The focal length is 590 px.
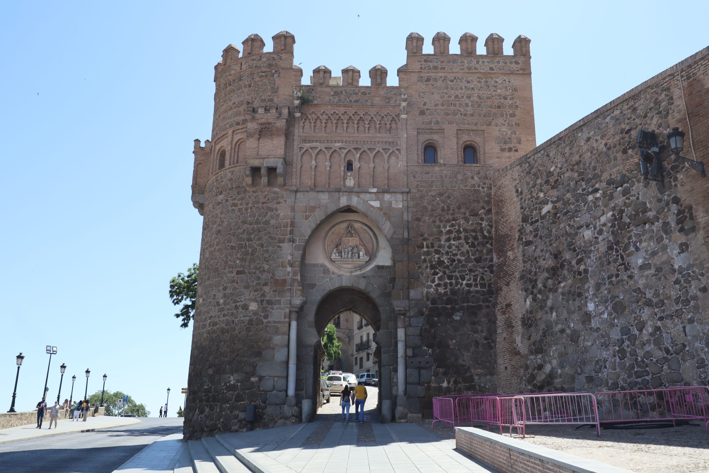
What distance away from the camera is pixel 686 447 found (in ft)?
23.9

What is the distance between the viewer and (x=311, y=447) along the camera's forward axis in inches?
391

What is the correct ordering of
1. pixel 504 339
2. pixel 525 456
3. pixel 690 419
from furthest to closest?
pixel 504 339 → pixel 690 419 → pixel 525 456

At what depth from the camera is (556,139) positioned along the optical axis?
1398 centimetres

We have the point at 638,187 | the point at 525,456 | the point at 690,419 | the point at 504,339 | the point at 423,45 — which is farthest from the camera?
the point at 423,45

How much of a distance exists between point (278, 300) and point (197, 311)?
2.65 metres

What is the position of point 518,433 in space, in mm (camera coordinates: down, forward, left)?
(3105, 9359, -2584)

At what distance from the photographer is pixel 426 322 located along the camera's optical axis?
49.8 ft

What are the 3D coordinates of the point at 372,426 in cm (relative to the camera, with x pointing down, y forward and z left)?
(427, 1333, -40)

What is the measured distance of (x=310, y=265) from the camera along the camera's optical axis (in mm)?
15914

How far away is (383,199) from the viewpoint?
16203 mm

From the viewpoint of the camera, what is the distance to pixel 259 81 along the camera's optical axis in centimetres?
1738

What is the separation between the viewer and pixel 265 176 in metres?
16.1

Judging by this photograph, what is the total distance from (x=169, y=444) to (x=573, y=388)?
9.35 m

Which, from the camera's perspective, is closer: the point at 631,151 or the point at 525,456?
the point at 525,456

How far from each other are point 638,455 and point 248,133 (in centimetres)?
1268

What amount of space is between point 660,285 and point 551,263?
306 cm

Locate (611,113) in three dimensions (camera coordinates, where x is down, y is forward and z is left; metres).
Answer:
(-2.58, 12.42, -5.37)

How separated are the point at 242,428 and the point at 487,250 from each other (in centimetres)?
774

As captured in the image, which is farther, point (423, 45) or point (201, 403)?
point (423, 45)

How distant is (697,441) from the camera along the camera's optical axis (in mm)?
7793

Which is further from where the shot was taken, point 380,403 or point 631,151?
point 380,403

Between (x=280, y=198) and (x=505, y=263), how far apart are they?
6213 millimetres
